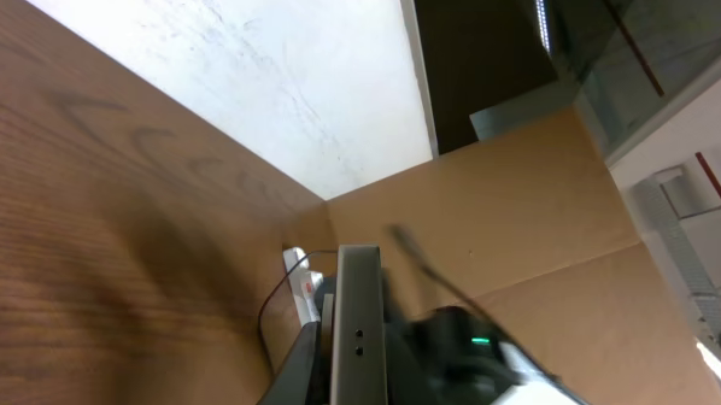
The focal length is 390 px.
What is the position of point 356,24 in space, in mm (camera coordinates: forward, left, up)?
(549, 6, 249)

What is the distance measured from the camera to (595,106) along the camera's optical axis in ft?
8.98

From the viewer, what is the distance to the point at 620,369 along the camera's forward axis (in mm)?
888

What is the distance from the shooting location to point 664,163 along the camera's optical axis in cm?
239.3

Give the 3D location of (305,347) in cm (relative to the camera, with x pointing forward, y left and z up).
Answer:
(7.8, 1.1, -2.9)

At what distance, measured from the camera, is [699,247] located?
2468mm

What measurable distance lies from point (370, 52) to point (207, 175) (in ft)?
1.04

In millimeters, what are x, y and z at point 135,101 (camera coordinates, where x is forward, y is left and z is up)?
(493, 284, 127)

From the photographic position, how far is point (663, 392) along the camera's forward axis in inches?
33.58

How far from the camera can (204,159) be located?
24.02 inches

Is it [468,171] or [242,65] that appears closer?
[242,65]

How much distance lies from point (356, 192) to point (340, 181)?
0.355 feet

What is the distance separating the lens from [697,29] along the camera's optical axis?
1.93 m

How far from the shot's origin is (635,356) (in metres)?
0.89

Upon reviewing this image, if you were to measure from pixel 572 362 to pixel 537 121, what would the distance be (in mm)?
620

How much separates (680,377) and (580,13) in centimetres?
249.9

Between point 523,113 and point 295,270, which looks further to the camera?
point 523,113

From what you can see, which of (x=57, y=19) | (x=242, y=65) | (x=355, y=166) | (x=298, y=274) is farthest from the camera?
(x=355, y=166)

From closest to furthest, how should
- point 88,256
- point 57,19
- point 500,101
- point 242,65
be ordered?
1. point 88,256
2. point 57,19
3. point 242,65
4. point 500,101

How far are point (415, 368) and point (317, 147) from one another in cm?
82.9

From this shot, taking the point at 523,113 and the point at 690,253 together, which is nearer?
the point at 523,113

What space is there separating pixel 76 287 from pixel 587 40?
10.374 ft

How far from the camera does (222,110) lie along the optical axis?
25.41 inches
